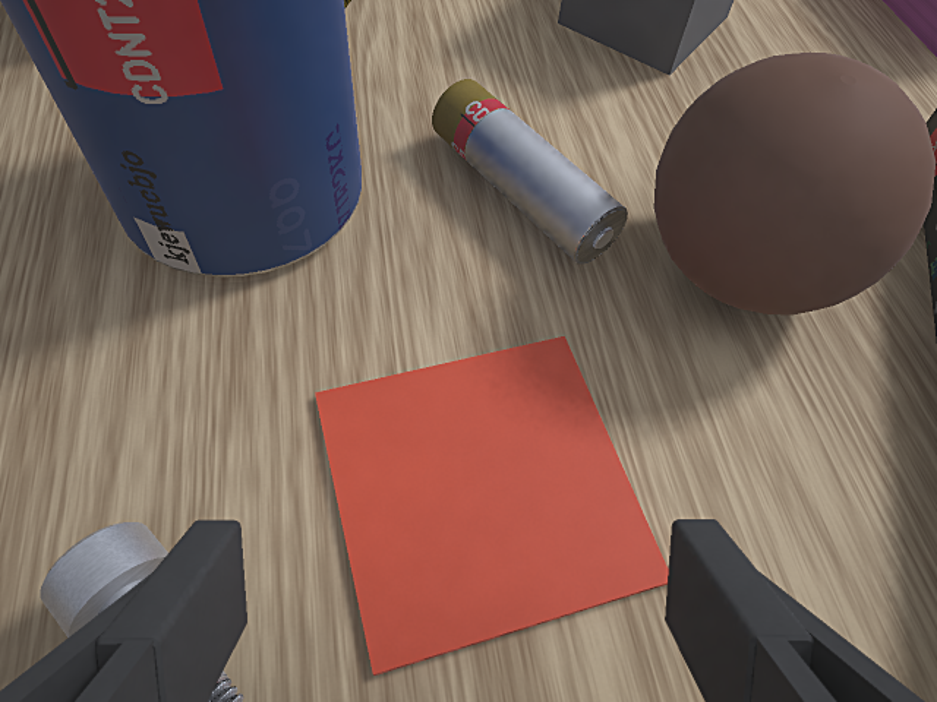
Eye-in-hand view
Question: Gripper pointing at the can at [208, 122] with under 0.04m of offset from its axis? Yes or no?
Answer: No.

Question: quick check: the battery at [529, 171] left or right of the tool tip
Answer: Right.

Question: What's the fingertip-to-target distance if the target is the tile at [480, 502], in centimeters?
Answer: Approximately 4.8cm.

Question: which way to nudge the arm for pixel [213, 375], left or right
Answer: Left.

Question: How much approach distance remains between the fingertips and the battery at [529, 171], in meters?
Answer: Approximately 0.103m.

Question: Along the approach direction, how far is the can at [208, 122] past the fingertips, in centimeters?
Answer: Approximately 5.3cm.

